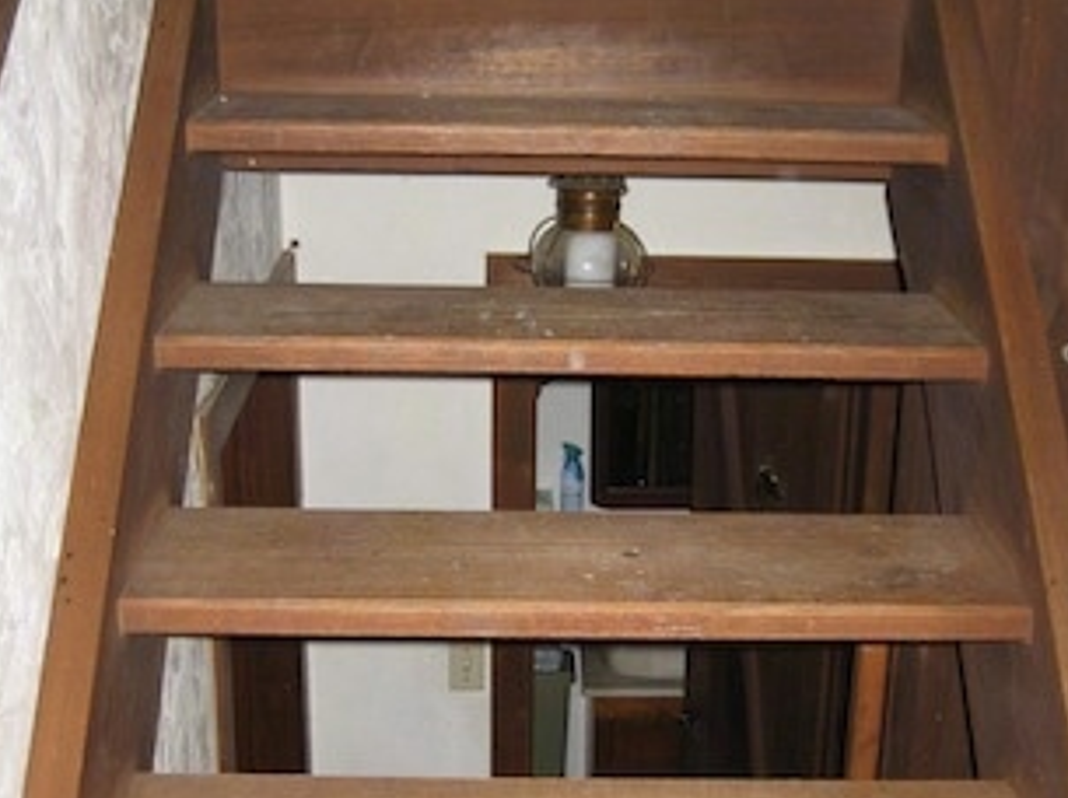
Any idea how far the oil lamp at pixel (586, 236) is from the point at (383, 589)?
Answer: About 117cm
Would the point at (383, 589) be farther from the viewpoint than the oil lamp? (yes/no)
Answer: No
What distance separates the point at (985, 586) from the camera?
Answer: About 284cm
distance from camera to the point at (978, 187)?
Answer: About 304cm
Measure the point at (985, 586) to the point at (978, 187), straight line.
Answer: About 61cm
Depth of the point at (495, 460) from the viewer?
Answer: About 428cm
